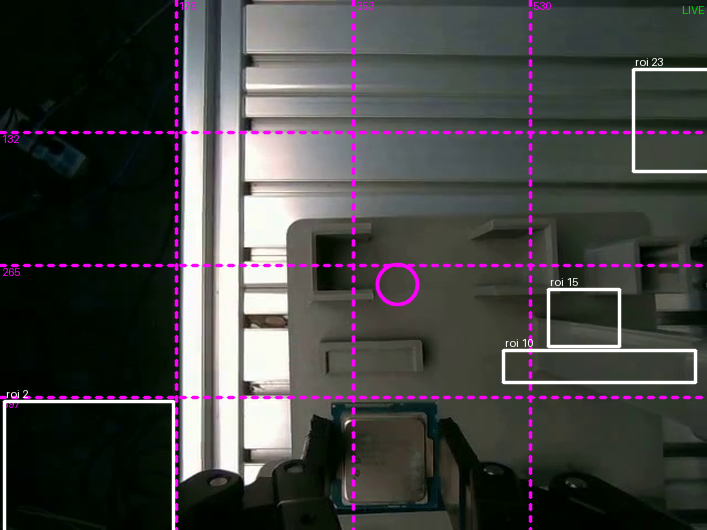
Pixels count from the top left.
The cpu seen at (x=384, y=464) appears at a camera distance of 14.6 cm.
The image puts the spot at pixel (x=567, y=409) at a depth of 25.2 cm.
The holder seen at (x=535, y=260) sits 23.2 cm from the camera.
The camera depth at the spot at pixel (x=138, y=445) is 106.9 cm.
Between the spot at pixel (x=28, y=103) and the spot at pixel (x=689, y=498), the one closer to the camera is the spot at pixel (x=689, y=498).
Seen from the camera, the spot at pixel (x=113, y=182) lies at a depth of 108.7 cm.
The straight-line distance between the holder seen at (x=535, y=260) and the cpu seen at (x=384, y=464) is 14.2 cm.
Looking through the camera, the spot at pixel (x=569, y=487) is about 10.4 cm away.
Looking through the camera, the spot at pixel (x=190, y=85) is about 26.3 cm away.
